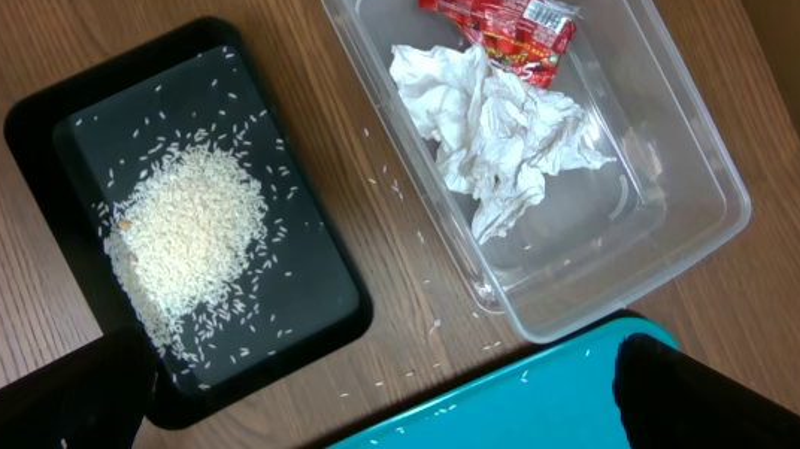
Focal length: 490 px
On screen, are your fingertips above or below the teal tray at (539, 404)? The fingertips appear above the teal tray at (539, 404) in the shot.
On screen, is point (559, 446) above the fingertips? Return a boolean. False.
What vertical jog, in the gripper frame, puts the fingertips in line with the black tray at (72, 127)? It's 0.06 metres down in the gripper's frame.
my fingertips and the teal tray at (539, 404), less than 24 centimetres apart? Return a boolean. false
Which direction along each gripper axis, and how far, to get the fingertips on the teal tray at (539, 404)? Move 0.13 metres right, 0.28 metres down and 0.22 metres forward.
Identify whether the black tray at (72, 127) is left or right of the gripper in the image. Left.
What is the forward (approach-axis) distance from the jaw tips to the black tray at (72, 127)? 0.30 metres or so.
